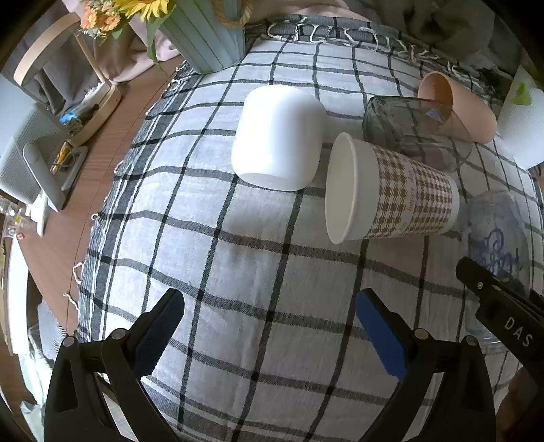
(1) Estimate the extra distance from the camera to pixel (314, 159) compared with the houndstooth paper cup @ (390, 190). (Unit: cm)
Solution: 3.6
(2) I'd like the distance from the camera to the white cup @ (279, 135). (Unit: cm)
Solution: 12.3
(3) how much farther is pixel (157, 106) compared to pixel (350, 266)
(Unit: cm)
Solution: 10.4
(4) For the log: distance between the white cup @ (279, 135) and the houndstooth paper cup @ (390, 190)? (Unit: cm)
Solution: 7.5
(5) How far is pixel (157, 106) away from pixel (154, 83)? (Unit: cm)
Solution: 13.2
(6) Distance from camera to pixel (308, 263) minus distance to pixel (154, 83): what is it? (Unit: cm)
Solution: -14.7
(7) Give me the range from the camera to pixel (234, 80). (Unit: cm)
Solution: 23.6
